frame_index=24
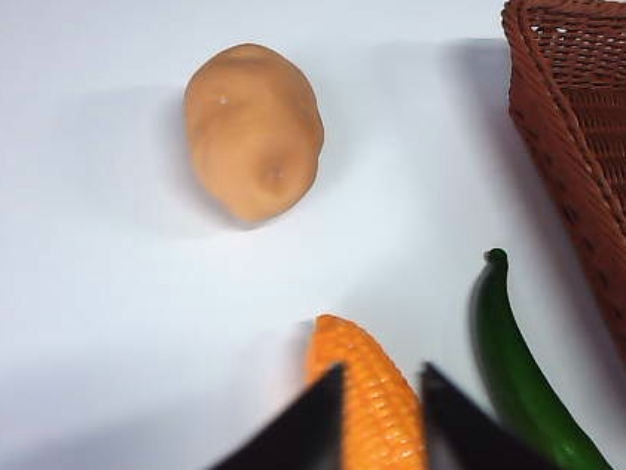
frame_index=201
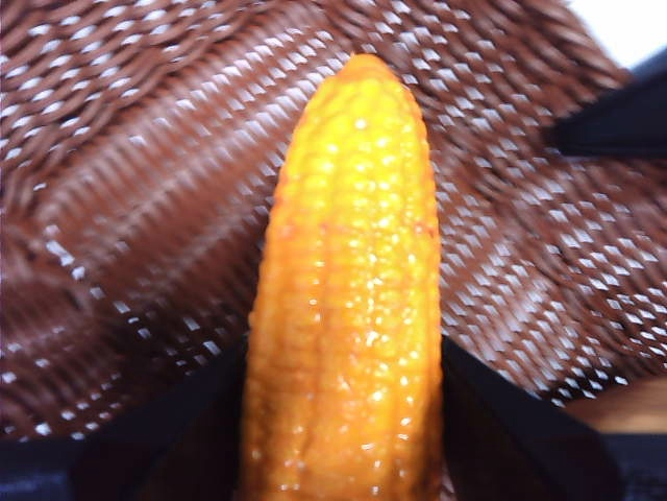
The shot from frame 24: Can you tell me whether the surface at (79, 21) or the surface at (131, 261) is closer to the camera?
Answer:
The surface at (131, 261) is closer to the camera.
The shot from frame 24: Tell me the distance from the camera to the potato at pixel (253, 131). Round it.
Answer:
Roughly 30 cm from the viewpoint.
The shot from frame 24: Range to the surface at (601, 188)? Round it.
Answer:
It's roughly 34 cm from the lens.
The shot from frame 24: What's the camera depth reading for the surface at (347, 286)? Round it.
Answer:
Maybe 35 cm.
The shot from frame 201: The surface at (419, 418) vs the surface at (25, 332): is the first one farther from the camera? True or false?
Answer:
false
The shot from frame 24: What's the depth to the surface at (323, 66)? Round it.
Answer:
Roughly 43 cm from the viewpoint.
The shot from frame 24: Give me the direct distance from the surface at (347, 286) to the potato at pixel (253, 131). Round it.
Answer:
I'd say 10 cm.
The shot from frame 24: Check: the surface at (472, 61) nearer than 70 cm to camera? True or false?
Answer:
true
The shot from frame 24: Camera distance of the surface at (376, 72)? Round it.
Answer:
44 cm from the camera.
